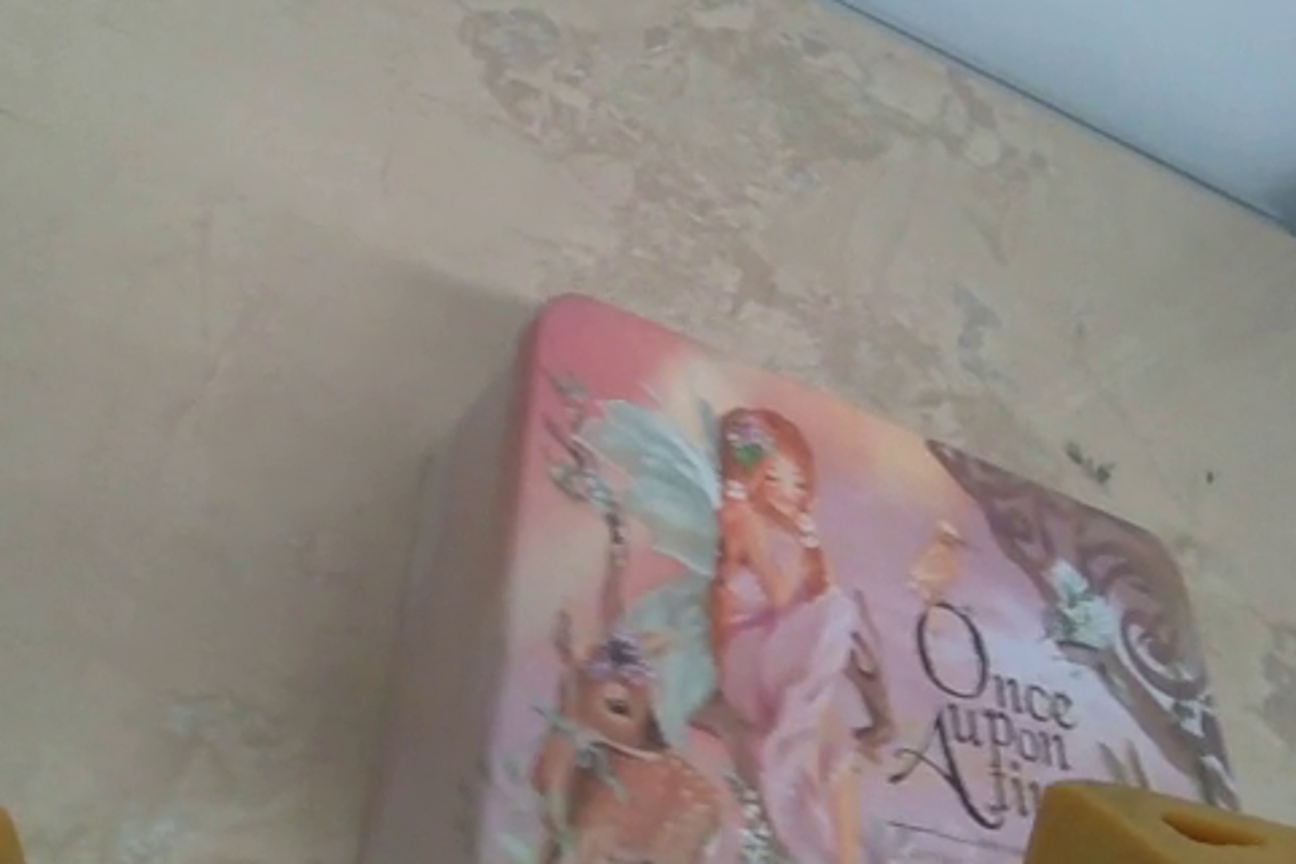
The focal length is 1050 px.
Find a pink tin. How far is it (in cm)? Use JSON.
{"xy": [752, 666], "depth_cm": 25.4}
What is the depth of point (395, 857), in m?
0.249
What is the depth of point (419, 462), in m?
0.340
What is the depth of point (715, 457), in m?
0.279
